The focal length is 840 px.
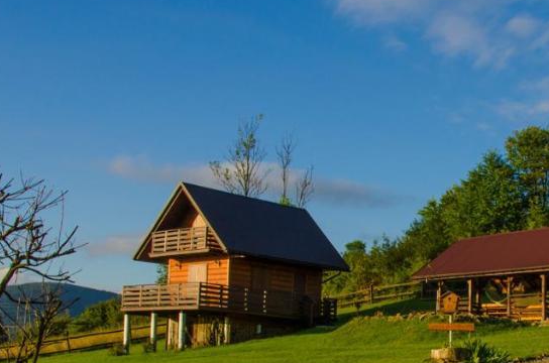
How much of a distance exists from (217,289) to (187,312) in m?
1.88

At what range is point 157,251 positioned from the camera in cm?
4434

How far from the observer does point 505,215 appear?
66016mm

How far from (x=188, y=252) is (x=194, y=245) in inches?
28.3

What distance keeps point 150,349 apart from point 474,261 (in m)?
16.1

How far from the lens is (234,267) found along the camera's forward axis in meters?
41.3

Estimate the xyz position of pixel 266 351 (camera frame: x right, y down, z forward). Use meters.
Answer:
(-0.29, 6.31, 31.24)

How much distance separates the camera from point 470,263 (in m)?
40.5

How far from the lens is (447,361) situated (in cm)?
1844

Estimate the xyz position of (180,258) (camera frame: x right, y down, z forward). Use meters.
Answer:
(-4.78, 4.04, 44.66)

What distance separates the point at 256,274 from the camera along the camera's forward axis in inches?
1668

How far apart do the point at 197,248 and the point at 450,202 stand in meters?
34.7

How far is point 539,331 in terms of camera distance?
1150 inches

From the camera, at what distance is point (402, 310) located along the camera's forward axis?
1761 inches

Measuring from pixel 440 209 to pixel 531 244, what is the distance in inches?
1309

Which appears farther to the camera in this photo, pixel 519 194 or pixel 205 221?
pixel 519 194

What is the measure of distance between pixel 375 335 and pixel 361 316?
28.5 ft

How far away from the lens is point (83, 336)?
147 feet

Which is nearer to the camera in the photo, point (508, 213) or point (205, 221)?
point (205, 221)

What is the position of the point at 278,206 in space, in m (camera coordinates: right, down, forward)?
(0.24, 1.38, 46.62)
